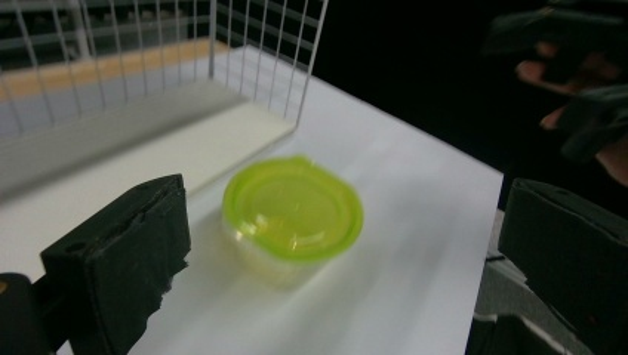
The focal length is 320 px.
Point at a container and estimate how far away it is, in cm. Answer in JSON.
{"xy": [292, 215], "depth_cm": 24.2}
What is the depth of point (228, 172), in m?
0.333
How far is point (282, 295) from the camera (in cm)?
25.1
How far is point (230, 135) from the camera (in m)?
0.366
